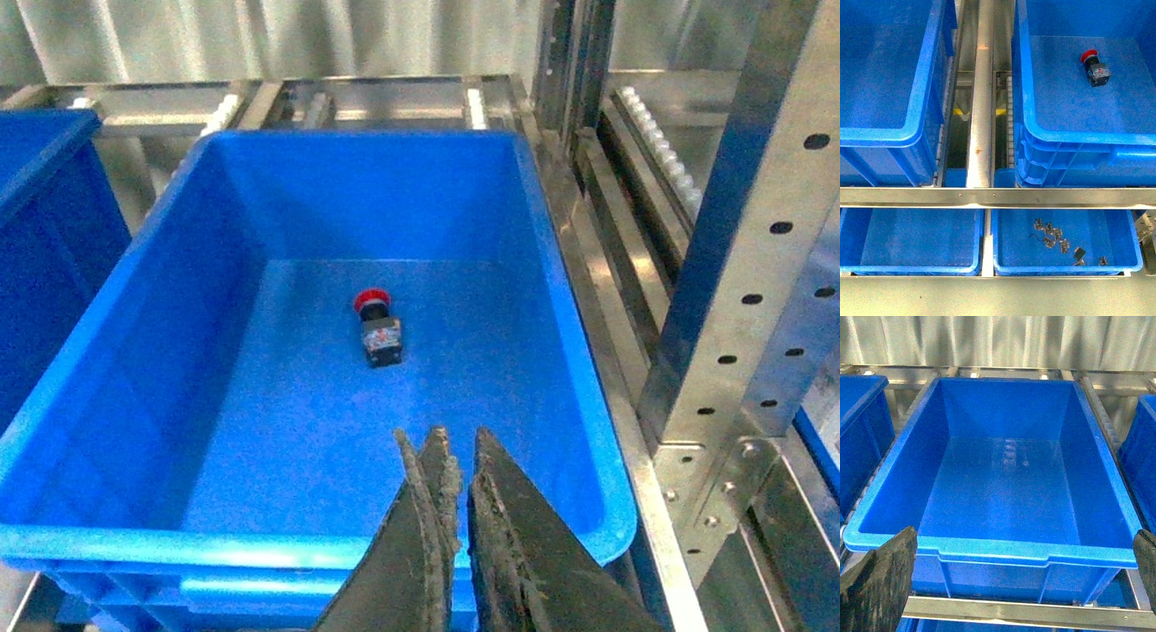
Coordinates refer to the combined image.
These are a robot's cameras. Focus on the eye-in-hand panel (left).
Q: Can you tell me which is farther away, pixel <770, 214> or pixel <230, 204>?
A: pixel <230, 204>
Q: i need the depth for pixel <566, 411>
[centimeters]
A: 34.7 cm
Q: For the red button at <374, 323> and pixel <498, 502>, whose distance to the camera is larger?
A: the red button at <374, 323>
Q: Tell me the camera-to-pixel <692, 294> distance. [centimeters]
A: 34.8 cm
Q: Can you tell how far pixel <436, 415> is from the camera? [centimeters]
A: 50.9 cm
